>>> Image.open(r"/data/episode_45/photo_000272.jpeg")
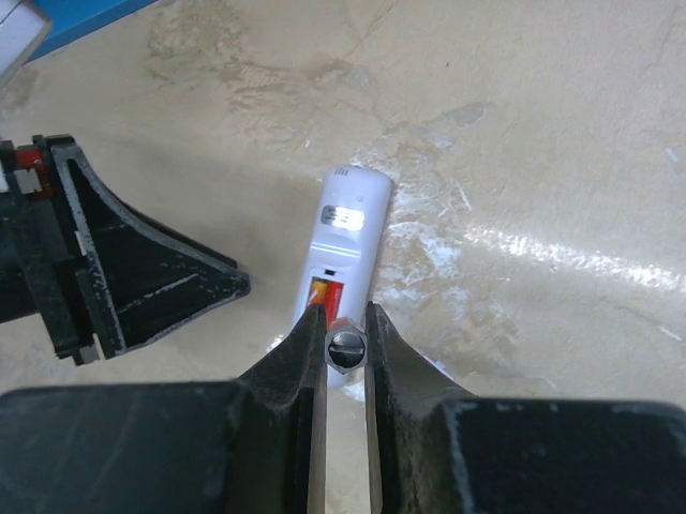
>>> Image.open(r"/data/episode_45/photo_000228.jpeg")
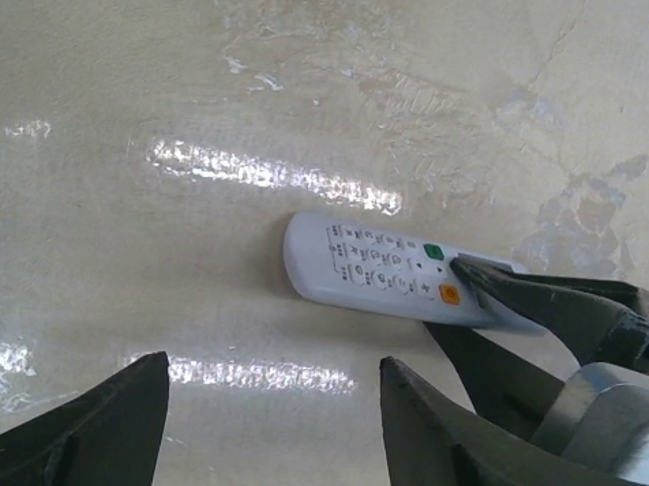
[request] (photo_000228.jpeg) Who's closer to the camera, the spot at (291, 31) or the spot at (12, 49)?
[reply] The spot at (12, 49)
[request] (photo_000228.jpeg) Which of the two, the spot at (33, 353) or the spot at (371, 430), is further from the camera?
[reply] The spot at (371, 430)
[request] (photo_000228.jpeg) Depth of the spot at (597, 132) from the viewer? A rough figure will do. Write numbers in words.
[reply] Thirteen inches
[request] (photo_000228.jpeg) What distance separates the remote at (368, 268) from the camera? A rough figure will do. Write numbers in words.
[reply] Nine inches
